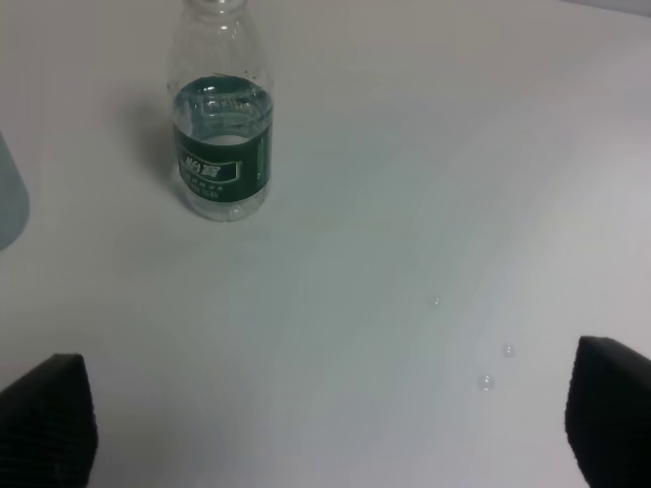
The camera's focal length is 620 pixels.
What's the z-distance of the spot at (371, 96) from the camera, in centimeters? 49.4 cm
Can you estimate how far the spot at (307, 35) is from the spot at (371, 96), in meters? 0.092 m
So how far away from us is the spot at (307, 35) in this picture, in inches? 21.1 in
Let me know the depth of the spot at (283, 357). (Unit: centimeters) 35.2 cm
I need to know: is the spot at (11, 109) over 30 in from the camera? No
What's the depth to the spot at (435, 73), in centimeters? 52.0 cm
